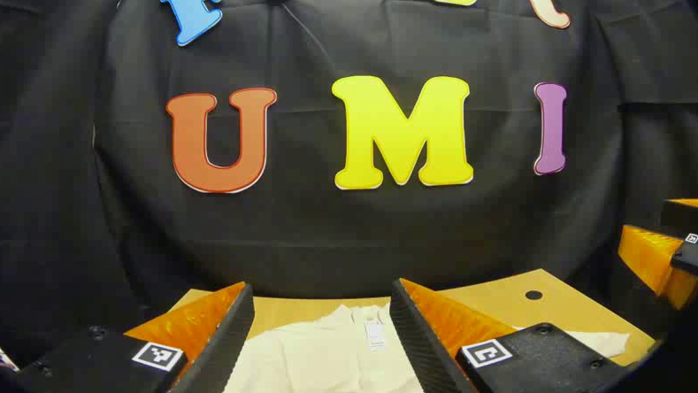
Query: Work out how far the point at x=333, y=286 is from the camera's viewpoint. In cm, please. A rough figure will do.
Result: 68 centimetres
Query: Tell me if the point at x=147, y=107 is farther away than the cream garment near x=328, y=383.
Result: yes
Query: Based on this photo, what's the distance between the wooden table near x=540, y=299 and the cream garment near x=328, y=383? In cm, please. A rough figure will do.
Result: 55 centimetres
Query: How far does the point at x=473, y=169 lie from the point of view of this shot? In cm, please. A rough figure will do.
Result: 64 centimetres
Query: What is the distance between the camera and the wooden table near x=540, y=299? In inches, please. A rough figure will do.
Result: 22 inches
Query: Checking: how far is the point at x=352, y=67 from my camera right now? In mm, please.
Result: 589 millimetres
